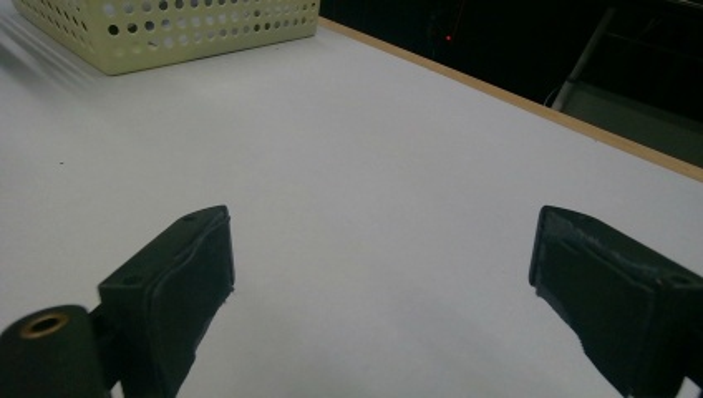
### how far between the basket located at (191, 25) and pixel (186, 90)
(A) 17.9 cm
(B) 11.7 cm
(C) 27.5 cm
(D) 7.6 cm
D

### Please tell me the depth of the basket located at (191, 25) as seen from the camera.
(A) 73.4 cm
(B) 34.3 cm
B

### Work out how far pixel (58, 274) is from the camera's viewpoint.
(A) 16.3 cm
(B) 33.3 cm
A

